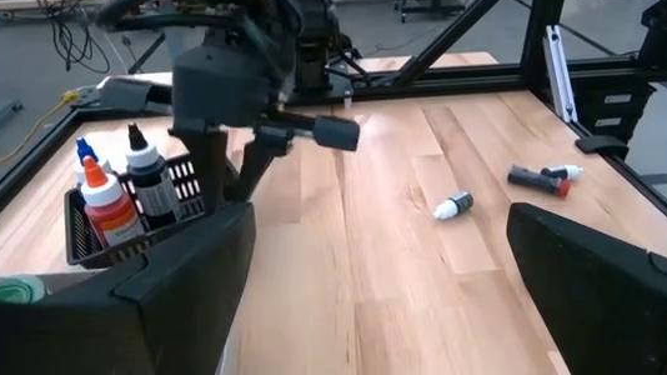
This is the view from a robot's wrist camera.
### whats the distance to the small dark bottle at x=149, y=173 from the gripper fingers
320 mm.

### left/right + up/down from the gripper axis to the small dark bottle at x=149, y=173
192 mm left, 86 mm down.

